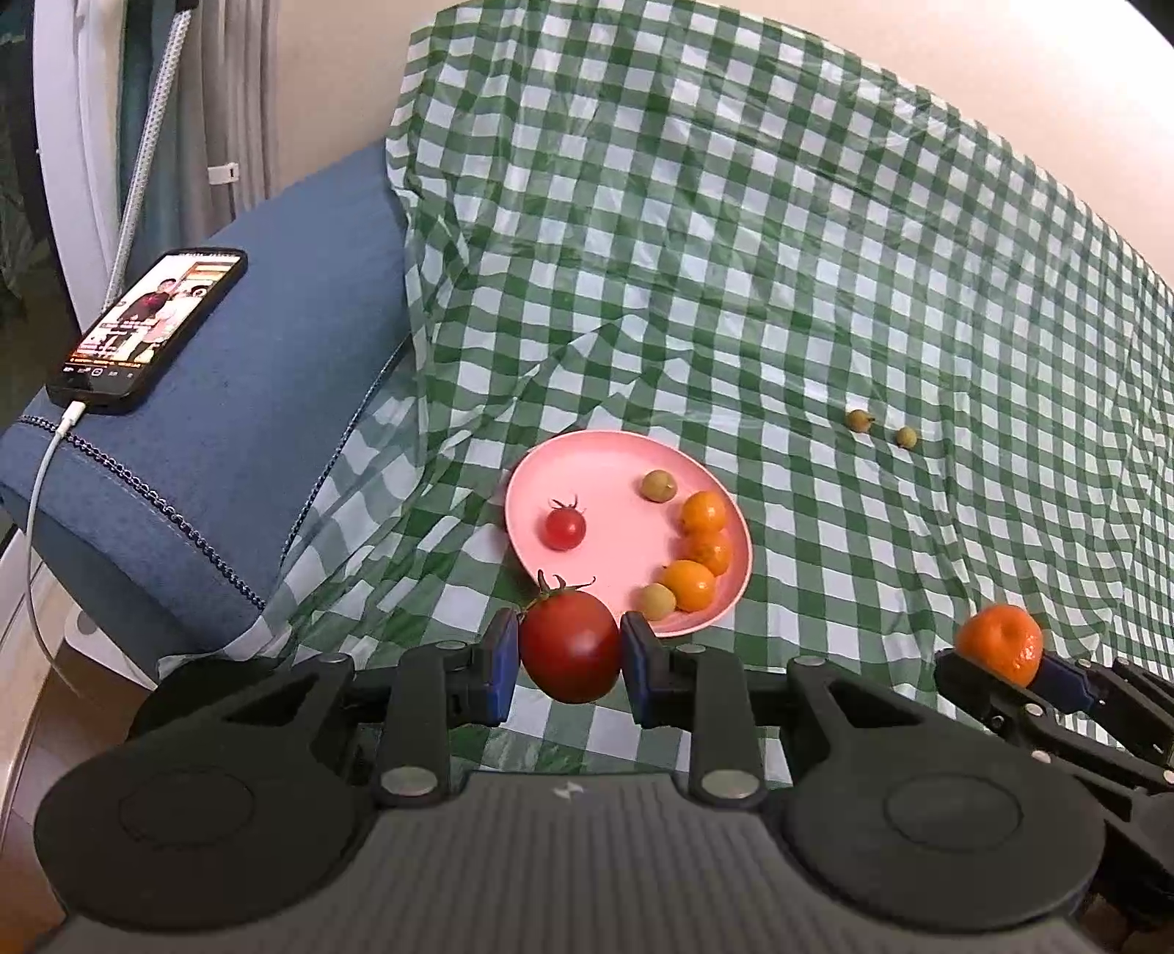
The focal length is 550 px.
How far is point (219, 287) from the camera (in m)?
0.276
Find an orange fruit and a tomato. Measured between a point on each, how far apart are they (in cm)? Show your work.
Orange fruit: pixel (1000, 637), depth ≈ 15.0 cm
Tomato: pixel (569, 637), depth ≈ 13.5 cm
Difference in the image plane ≈ 16.0 cm
Depth difference = 15.0 - 13.5 = 1.5 cm
Total distance = √(difference in the image plane² + depth difference²) = √(16.0² + 1.5²) = 16.1 cm
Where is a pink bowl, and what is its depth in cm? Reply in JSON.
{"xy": [633, 534], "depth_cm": 43.3}
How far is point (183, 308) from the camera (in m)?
0.252
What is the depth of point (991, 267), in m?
0.597
